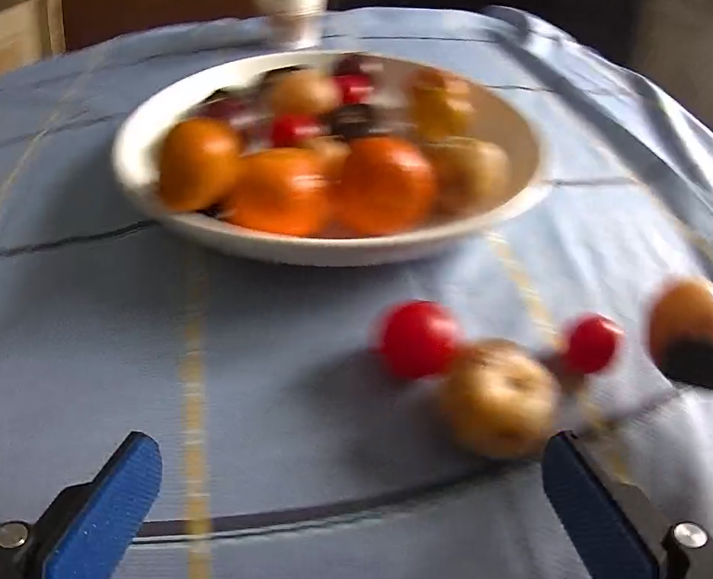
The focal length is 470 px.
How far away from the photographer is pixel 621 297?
22.5 centimetres

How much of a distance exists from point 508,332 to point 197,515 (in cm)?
15.0

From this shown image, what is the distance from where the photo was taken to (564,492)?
0.311ft

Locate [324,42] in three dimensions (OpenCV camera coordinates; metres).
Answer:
(-0.036, -0.280, 0.479)

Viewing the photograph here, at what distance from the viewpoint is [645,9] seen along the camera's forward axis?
122.2cm

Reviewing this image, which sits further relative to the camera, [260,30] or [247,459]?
[260,30]

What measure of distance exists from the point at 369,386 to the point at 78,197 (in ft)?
0.737

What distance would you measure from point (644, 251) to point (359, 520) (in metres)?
0.235

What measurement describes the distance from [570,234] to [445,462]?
0.168 meters

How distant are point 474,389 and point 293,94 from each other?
0.735ft

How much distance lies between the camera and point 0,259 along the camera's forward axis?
21.9 cm

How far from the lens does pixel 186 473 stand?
0.150 m

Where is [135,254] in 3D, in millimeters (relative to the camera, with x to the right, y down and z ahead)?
(-115, -19, 226)

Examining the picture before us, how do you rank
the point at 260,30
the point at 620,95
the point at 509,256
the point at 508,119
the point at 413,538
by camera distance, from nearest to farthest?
the point at 413,538
the point at 509,256
the point at 508,119
the point at 620,95
the point at 260,30

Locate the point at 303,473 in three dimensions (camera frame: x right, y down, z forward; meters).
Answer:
(-0.018, 0.064, 0.154)

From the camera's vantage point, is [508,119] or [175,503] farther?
[508,119]

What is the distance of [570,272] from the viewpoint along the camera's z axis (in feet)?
0.771

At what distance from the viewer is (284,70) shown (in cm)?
33.1

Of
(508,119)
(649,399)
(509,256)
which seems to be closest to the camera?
(649,399)

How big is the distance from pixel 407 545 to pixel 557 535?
0.054 meters

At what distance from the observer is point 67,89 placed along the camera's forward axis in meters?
0.401

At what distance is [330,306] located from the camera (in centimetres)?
20.8

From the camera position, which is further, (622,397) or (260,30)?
(260,30)
